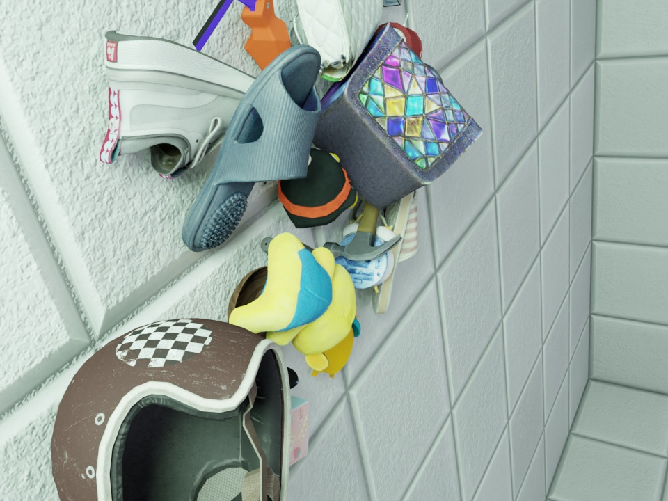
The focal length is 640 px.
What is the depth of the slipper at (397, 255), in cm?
107.5
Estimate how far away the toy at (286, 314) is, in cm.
83.3
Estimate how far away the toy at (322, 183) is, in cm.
84.8
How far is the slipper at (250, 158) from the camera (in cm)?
68.4
